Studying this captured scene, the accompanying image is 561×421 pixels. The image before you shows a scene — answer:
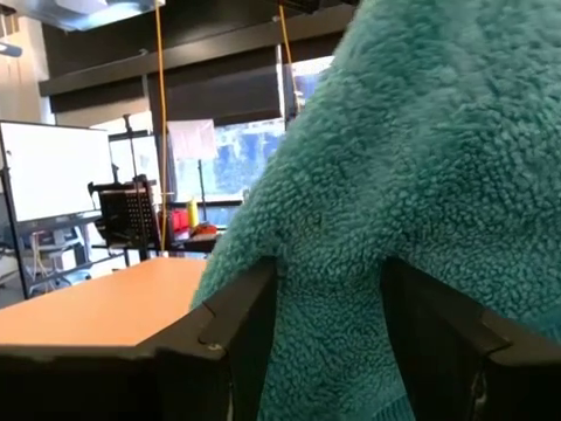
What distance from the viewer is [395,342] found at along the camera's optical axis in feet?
0.306

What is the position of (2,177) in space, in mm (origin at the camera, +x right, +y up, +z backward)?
(-2551, 305, -3501)

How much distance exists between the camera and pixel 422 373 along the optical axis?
7.8cm

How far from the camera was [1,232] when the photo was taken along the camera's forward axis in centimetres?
450.7

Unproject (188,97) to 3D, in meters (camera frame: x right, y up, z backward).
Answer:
(-0.950, 1.167, -3.942)

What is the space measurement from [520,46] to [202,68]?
160.42 inches

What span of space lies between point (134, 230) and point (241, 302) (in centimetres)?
263.7

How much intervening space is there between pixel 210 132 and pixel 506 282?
390.2 cm

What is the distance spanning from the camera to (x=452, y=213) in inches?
3.92

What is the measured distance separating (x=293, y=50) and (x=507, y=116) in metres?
3.638

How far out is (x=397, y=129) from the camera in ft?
0.324

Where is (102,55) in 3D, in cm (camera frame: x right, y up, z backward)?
(-200.8, 174.4, -428.9)

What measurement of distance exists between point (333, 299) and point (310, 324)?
10 millimetres

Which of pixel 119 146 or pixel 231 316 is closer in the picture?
pixel 231 316

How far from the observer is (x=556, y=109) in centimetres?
8.9

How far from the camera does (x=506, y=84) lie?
92 millimetres

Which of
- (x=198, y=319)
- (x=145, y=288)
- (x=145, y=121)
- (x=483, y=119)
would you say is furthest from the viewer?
(x=145, y=121)

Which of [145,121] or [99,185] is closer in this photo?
[99,185]

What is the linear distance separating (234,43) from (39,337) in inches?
130.49

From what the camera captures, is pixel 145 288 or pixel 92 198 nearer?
pixel 145 288

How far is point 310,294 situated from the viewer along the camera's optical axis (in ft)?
0.355

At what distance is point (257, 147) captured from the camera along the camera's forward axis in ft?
12.445

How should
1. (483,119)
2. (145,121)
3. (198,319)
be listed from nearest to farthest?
(198,319) → (483,119) → (145,121)
